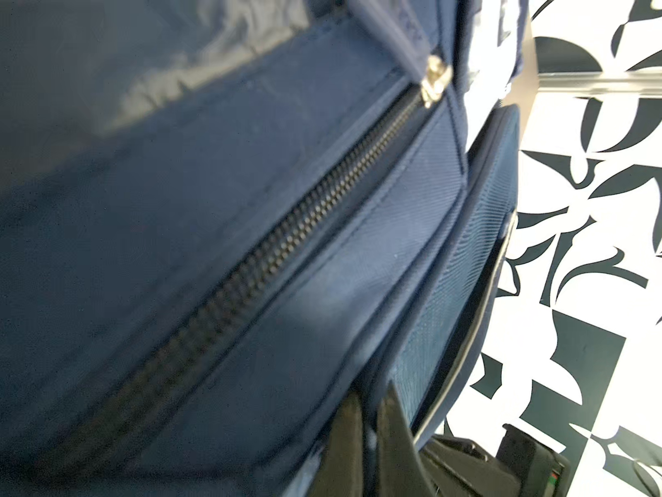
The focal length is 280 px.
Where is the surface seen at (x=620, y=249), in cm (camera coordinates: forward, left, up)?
(51.6, -61.0, -0.2)

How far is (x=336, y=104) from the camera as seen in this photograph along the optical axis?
5.9cm

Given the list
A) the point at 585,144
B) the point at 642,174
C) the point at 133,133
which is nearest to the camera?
the point at 133,133

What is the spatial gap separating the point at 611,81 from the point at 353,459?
0.831m

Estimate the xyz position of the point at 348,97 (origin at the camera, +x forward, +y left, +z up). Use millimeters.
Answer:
(60, -4, 31)

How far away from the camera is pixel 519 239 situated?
638mm

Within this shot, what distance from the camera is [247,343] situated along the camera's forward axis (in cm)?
6.8

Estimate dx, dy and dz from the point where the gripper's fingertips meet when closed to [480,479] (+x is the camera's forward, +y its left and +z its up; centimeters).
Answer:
(7.6, -8.5, -9.0)

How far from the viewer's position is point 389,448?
0.064 meters

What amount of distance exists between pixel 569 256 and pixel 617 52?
0.386 meters

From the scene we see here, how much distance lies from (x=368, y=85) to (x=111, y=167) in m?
0.051

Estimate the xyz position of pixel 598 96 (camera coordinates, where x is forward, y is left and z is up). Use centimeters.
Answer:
(54.1, -59.3, 31.5)

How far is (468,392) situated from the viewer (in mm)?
715

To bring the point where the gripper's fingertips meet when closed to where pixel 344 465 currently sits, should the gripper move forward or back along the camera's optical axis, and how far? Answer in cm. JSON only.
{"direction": "back", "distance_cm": 3.4}

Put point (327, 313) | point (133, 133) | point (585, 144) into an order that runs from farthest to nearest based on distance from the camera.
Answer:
point (585, 144) → point (327, 313) → point (133, 133)

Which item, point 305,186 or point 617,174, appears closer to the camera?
point 305,186

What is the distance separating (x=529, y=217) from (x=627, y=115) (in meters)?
0.265

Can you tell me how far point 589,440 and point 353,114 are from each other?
846mm

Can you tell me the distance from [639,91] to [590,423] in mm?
663

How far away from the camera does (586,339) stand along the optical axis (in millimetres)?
553

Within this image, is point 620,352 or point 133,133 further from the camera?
point 620,352

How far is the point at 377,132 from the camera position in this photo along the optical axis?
0.065 meters

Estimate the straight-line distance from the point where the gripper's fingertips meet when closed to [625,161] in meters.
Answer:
0.772

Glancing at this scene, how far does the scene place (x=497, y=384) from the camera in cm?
66.9

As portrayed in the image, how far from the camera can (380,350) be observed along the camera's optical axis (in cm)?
9.0

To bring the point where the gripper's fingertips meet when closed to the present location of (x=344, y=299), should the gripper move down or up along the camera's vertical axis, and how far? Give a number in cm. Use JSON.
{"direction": "up", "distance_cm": 3.5}

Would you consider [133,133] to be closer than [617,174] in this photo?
Yes
